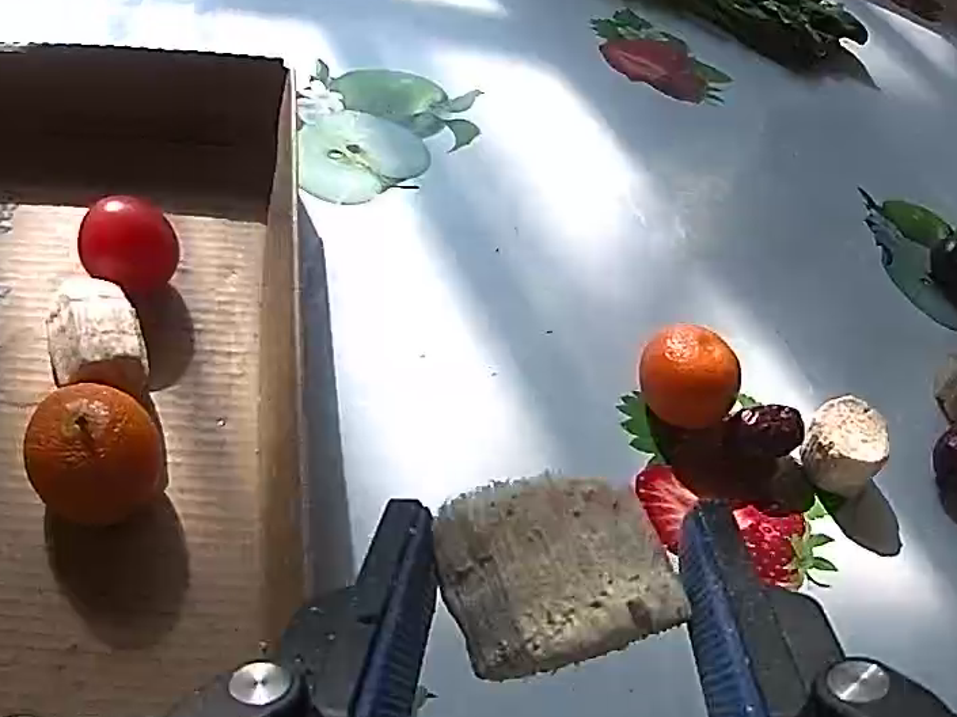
Q1. Suppose one were moved onto the camera's line of sight to the other, both keeping their distances. Which of the red tomato @ (x=130, y=243) or the pale cut chunk would do the blocking? Format: JSON
A1. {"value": "the pale cut chunk"}

Q2. Shifting my gaze from the red tomato @ (x=130, y=243) to the pale cut chunk in this shot, do my eyes move left or right? Format: JSON
A2. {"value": "right"}

Q3. To keep a tool well away from the red tomato @ (x=130, y=243), on which side of the pale cut chunk should it wait, left or right in the image? Format: JSON
A3. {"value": "right"}

Q4. In a NumPy image array indexed as img[row, col] with row 0 at the top, is the row index of the pale cut chunk smaller than that of the red tomato @ (x=130, y=243)? Format: JSON
A4. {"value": "no"}

Q5. If I tell someone to run a cable straight from the camera to one object, which needs less cable, the red tomato @ (x=130, y=243) or the pale cut chunk? Format: JSON
A5. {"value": "the pale cut chunk"}

